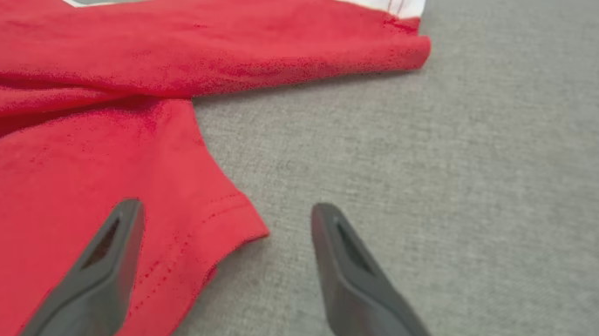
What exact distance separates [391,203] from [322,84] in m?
0.07

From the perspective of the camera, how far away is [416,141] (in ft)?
0.56

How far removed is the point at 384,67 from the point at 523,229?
0.09m

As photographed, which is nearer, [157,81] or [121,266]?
[121,266]

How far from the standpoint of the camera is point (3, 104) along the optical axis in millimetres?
163

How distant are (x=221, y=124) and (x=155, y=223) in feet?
0.20

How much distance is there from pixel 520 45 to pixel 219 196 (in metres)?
0.17

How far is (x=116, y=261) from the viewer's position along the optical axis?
0.08 meters

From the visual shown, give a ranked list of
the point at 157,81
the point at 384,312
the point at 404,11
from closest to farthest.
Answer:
the point at 384,312 → the point at 157,81 → the point at 404,11

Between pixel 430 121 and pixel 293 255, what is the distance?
0.08 metres

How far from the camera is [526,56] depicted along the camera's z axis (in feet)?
0.72

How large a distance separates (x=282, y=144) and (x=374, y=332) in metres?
0.10

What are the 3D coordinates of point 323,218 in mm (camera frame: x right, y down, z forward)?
(5, 12, 101)

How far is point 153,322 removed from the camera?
11.3 cm

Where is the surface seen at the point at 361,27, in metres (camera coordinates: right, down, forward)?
(0.028, -0.067, 0.215)

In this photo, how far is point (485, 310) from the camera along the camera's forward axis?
0.12 metres

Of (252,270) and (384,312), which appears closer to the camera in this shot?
(384,312)

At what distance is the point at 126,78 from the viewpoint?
17.1 cm

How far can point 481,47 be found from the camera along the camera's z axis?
226 millimetres

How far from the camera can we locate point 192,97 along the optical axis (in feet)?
0.62

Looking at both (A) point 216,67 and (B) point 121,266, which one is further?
(A) point 216,67

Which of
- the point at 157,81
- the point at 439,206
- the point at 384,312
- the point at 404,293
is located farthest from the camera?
the point at 157,81

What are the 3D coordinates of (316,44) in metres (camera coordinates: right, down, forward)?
(0.007, -0.056, 0.202)
